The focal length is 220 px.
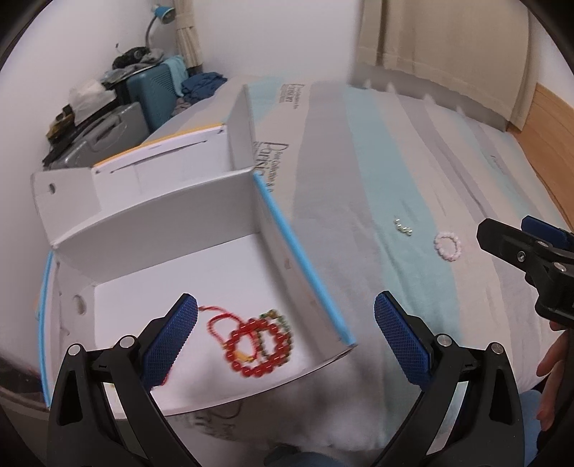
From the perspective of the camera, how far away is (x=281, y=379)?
0.725ft

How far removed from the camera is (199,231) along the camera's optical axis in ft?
0.999

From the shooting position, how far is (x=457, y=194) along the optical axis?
44.6 centimetres

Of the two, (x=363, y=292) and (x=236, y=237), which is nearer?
(x=363, y=292)

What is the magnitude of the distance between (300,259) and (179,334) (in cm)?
12.7

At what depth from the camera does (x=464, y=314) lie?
0.255 m

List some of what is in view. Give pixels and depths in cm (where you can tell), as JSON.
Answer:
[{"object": "curtain", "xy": [448, 43]}, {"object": "pink bead bracelet", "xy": [447, 246]}, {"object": "white cardboard box", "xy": [215, 212], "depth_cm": 29.1}]

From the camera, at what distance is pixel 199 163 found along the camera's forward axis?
0.445 m

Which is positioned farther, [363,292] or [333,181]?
[333,181]

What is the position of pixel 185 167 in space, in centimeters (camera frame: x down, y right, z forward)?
(-15.1, -22.1, 43.6)

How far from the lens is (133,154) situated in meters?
0.378

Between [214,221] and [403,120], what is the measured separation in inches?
33.21

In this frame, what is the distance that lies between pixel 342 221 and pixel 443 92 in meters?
1.251

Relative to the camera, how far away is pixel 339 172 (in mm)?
475

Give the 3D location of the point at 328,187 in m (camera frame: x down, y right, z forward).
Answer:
(-0.099, 0.088, 0.439)

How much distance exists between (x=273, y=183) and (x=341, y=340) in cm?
35.4

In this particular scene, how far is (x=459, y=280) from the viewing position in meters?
0.293

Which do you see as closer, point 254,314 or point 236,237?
point 254,314
